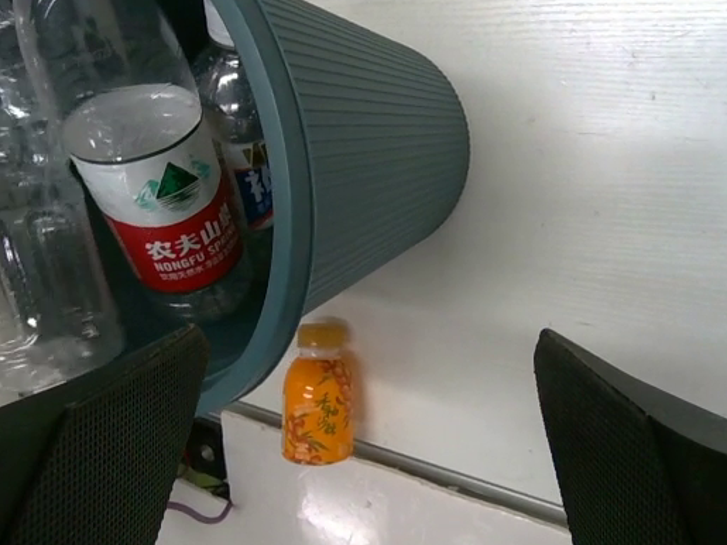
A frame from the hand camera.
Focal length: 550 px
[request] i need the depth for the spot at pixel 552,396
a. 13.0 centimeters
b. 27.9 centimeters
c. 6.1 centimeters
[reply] a
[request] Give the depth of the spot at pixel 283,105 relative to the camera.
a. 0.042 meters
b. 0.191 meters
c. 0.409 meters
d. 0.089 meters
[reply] b
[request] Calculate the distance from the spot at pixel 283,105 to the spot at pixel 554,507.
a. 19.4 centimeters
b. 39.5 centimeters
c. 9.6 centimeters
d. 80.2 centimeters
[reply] b
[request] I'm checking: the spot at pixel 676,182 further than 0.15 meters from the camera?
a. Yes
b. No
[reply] a
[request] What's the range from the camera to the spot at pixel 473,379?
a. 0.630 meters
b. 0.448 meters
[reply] b
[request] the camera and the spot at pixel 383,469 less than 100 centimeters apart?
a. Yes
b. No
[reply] a
